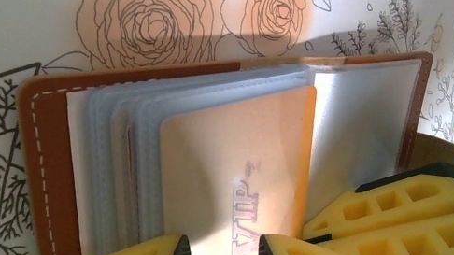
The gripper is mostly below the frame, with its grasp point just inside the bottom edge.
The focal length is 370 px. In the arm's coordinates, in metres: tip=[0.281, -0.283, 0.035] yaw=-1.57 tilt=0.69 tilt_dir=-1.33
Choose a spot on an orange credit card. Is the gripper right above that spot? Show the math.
Orange credit card: at (232, 173)
Spot straight below the gripper: (210, 240)
Gap right in the picture ≈ 0.008 m
Gap up in the picture ≈ 0.018 m
Picture right, in the arm's axes = (cos(yaw), sin(yaw)) = (cos(-1.57), sin(-1.57)) = (0.001, -1.000)
Picture up, in the arm's axes = (-sin(yaw), cos(yaw)) = (1.000, 0.001)
Move = gap right · picture right + gap up · picture up = 0.008 · (0.001, -1.000) + 0.018 · (1.000, 0.001) = (0.018, -0.008) m
Target = tip + move = (0.281, -0.283) + (0.018, -0.008) = (0.299, -0.291) m
Length of the move = √(0.018² + (-0.008)²) = 0.01970 m
Lined up (within 0.02 m)? 0.01970 < 0.02, so yes
